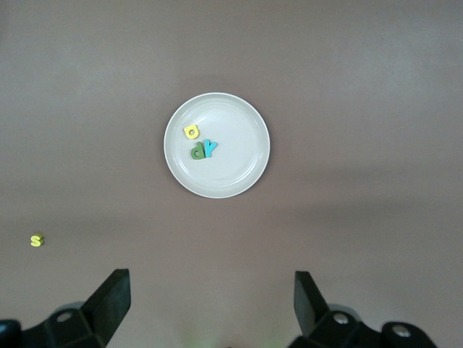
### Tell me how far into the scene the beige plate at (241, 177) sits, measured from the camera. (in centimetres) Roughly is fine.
55

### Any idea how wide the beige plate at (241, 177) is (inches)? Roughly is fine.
8

